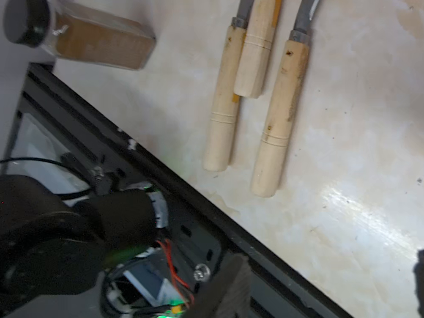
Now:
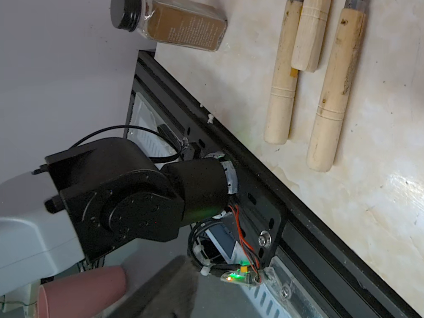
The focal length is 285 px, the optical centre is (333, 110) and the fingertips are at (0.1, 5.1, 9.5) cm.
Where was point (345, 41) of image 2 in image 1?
[290, 71]
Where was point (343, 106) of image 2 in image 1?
[288, 132]
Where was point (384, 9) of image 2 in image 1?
[325, 42]
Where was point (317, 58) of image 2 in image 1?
[260, 85]
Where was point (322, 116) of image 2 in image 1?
[268, 143]
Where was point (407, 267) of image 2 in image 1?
[349, 280]
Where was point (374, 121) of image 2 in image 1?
[317, 146]
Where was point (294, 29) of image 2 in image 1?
[237, 55]
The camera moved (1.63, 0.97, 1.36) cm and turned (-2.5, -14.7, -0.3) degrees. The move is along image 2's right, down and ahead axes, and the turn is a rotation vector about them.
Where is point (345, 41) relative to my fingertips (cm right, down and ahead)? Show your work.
Same point in image 1: (290, 71)
Lens distortion: small
Corrected for the turn = (290, 71) rotated by (2.5, 14.7, 0.3) degrees = (364, 58)
Shift in x = 364 - 345 = 19 px
Pixels from centre = 364 - 333 = 31 px
Depth = (focal length * move right - pixels from centre * move ahead) / shift = (285 * 1.63 - 31 * 1.36) / 19 = (464.55 - 42.16) / 19 = 422.39 / 19 = 22.2 cm
Right of the camera ~ 0.9 cm
Down from the camera ~ -5.0 cm
Offset = (right, down, depth) - fingertips = (0.9, -5.0, 22.2) - (0.1, 5.1, 9.5) = (0.8, -10.1, 12.7) cm
Would closing now pinch that exact spot? no
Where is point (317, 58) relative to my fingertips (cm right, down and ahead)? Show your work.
Same point in image 1: (260, 85)
Lens distortion: small
Corrected for the turn = (260, 85) rotated by (2.5, 14.7, 0.3) degrees = (335, 73)
Shift in x = 335 - 317 = 18 px
Pixels from centre = 335 - 333 = 2 px
Depth = (focal length * move right - pixels from centre * move ahead) / shift = (285 * 1.63 - 2 * 1.36) / 18 = (464.55 - 2.72) / 18 = 461.83 / 18 = 25.7 cm
Right of the camera ~ -1.5 cm
Down from the camera ~ -4.4 cm
Offset = (right, down, depth) - fingertips = (-1.5, -4.4, 25.7) - (0.1, 5.1, 9.5) = (-1.6, -9.5, 16.2) cm
Would closing now pinch that exact spot? no
